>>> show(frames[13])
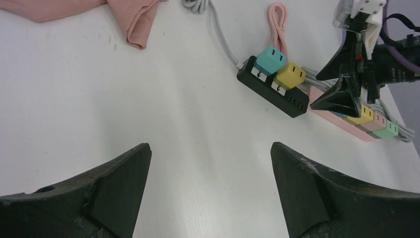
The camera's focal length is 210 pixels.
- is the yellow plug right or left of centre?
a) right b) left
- a
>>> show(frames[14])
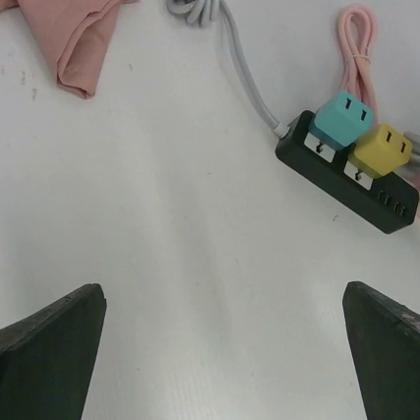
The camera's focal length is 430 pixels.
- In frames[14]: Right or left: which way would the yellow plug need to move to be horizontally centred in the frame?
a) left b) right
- a
